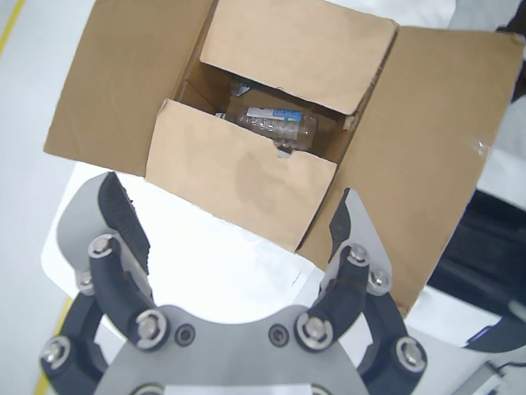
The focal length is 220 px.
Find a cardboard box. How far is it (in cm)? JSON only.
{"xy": [170, 30], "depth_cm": 27.6}
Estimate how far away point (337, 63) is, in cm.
26.8
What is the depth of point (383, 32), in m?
0.248
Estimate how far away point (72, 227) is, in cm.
8.9
